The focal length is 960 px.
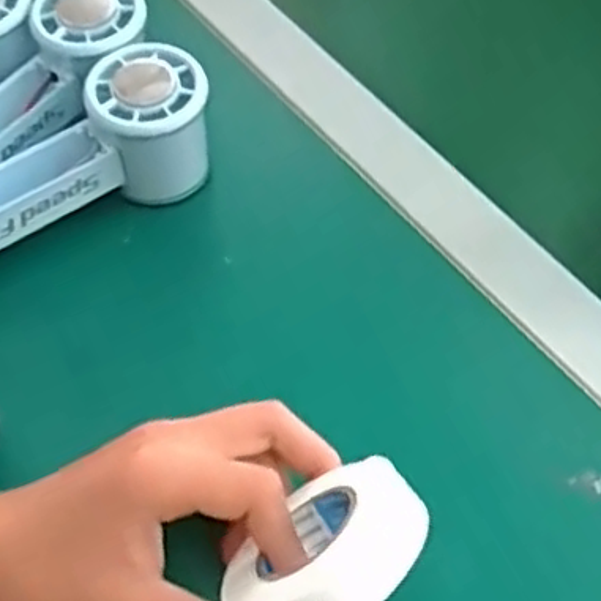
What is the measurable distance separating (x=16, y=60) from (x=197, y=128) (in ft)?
0.351

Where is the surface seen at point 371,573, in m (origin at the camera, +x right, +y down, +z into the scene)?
(0.022, 0.085, 0.298)

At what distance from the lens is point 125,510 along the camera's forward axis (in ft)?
1.065

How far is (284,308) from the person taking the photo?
496mm

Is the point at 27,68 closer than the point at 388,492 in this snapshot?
No

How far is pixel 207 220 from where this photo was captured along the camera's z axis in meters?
0.496

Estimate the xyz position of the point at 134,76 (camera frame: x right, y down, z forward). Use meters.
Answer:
(-0.077, -0.105, 0.449)

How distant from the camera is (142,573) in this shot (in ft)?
1.072

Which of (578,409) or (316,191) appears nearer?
(578,409)

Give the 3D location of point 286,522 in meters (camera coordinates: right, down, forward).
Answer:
(-0.005, 0.077, 0.331)

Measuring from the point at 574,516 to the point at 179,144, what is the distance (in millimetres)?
241

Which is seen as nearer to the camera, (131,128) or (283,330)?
(131,128)

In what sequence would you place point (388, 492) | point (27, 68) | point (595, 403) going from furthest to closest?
1. point (27, 68)
2. point (595, 403)
3. point (388, 492)

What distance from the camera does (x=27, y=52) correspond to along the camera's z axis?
48.1 cm

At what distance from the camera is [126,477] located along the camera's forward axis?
0.326 meters

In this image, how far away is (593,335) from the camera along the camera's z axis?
1.452 feet

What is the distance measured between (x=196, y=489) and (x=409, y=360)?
175 millimetres

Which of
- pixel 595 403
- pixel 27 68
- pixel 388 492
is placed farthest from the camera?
pixel 27 68

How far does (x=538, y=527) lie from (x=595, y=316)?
0.346 ft

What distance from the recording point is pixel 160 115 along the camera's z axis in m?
0.446

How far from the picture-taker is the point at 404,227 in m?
0.485

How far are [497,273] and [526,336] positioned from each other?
0.035 meters

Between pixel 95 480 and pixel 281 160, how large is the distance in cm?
22.1
